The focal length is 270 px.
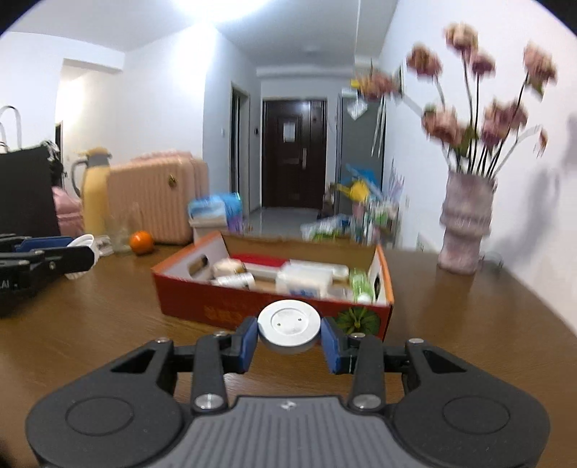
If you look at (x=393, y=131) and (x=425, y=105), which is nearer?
(x=425, y=105)

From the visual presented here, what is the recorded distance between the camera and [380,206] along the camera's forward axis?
2034mm

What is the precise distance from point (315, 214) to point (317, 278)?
447.3cm

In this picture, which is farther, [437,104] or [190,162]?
[437,104]

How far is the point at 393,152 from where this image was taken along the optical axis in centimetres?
231.2

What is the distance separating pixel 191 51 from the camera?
2260 millimetres

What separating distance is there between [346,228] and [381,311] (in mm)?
2755

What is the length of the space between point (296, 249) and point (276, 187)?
4639 millimetres

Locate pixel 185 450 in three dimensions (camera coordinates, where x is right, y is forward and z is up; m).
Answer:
(-0.020, 0.038, -0.036)

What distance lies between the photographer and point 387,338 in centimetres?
34.0

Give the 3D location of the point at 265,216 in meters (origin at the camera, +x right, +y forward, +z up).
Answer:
(-0.423, 4.604, 0.761)

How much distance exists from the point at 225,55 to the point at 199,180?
127.95 inches

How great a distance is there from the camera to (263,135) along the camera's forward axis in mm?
4628

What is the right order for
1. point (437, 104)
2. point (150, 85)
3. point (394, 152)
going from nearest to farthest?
point (437, 104) < point (394, 152) < point (150, 85)

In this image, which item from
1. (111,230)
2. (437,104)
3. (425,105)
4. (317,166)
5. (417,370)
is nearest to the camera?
(417,370)

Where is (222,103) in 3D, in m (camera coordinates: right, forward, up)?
(-0.871, 2.965, 2.032)

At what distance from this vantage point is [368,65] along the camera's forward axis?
9.563 ft

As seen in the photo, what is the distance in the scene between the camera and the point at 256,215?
4658 millimetres

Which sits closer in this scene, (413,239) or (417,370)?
(417,370)

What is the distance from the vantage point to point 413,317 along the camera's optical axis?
38.7cm

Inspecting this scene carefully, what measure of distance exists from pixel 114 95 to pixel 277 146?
3027 mm

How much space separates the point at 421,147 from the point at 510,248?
1.150m

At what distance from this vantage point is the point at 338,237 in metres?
2.671
